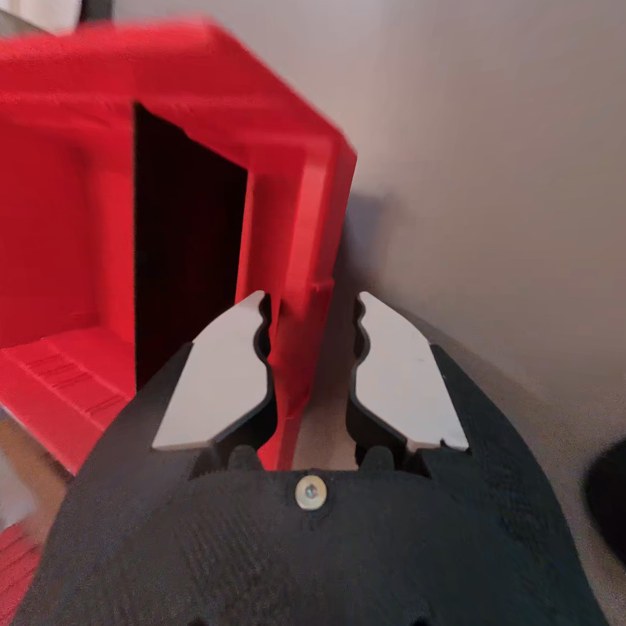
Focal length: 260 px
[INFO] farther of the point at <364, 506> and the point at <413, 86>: point at <413, 86>
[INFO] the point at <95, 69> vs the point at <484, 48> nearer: point at <95, 69>
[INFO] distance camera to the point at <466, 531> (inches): 1.8
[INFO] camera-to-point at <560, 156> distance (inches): 4.5
